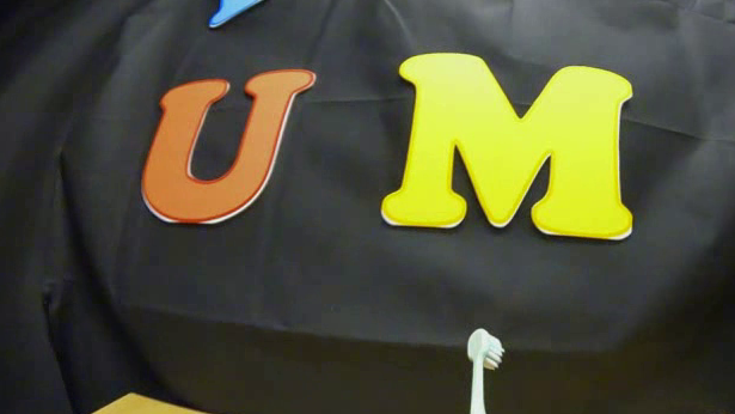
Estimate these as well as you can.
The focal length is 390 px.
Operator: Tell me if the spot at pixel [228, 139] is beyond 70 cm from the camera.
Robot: no
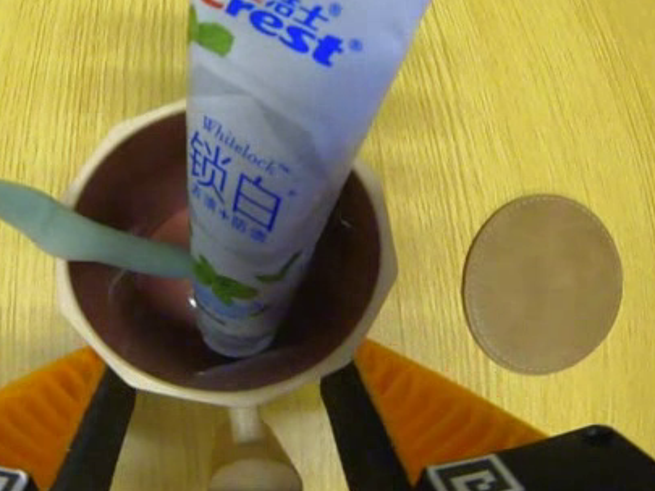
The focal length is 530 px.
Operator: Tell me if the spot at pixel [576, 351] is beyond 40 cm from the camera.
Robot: no
